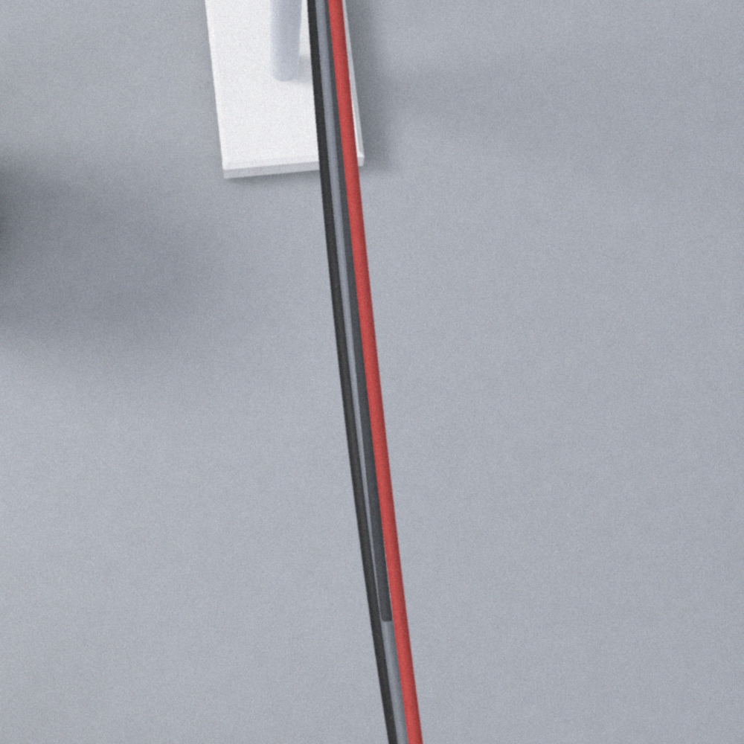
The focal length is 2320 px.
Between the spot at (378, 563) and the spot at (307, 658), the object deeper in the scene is the spot at (307, 658).
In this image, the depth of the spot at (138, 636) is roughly 88 cm.
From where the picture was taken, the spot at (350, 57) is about 93 cm away.
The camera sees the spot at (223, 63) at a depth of 93 cm.
